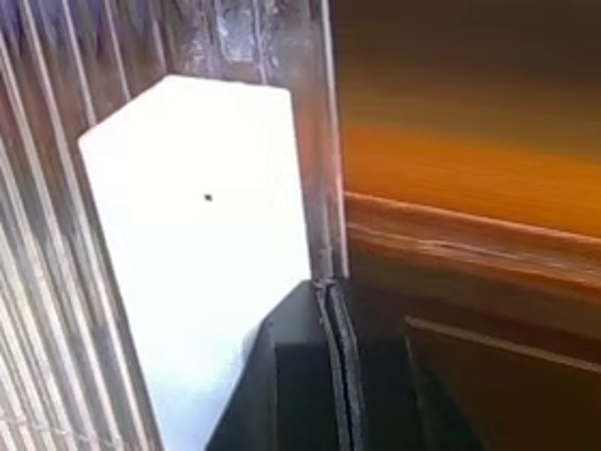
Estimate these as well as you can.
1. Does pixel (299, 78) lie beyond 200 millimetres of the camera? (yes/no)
no
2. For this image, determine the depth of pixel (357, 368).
88 millimetres
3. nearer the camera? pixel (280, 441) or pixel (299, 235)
pixel (280, 441)
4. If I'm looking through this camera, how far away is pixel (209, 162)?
112 millimetres
